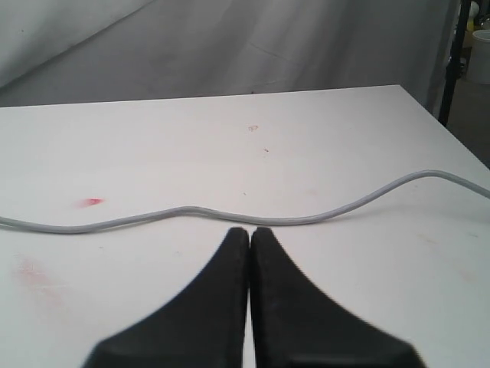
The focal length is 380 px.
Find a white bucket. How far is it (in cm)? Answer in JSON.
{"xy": [478, 70], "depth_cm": 262.4}
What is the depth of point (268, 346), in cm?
6.0
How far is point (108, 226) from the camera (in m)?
0.402
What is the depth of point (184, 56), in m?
0.934
